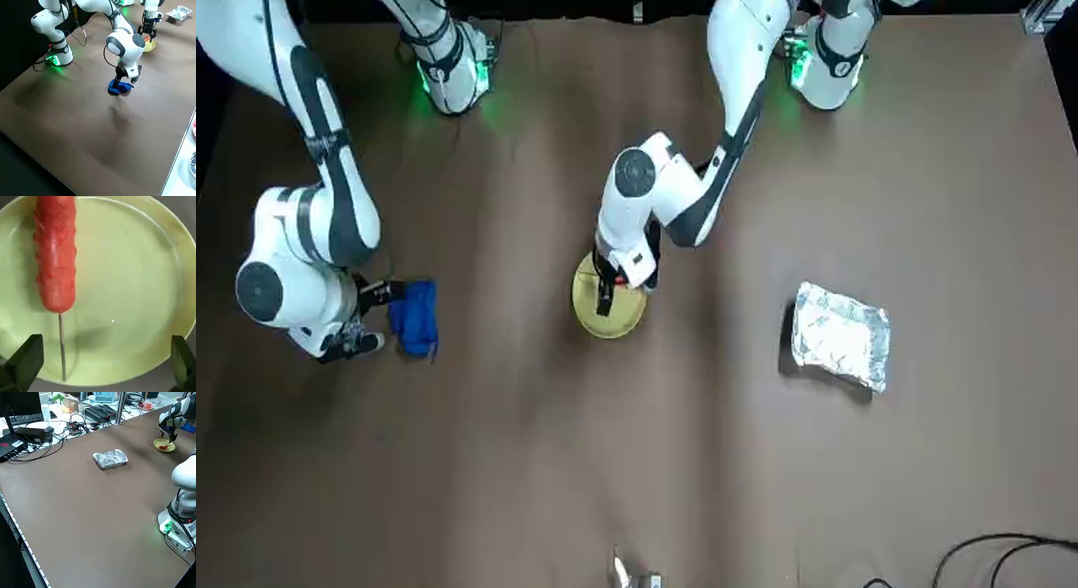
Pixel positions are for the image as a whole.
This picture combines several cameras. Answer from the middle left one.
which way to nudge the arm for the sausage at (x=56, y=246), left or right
left
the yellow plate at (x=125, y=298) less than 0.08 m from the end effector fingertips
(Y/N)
Y
